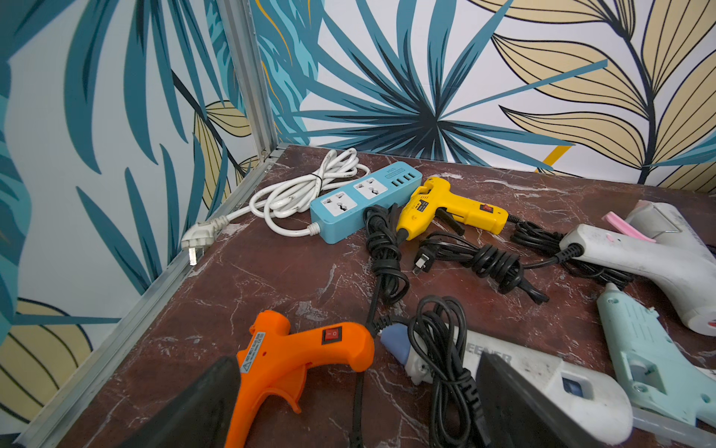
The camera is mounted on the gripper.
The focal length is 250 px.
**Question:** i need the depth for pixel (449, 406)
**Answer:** 17.2 cm.

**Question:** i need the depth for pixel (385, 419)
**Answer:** 18.7 cm.

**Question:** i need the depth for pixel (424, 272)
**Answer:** 27.7 cm.

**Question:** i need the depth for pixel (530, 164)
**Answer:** 43.9 cm.

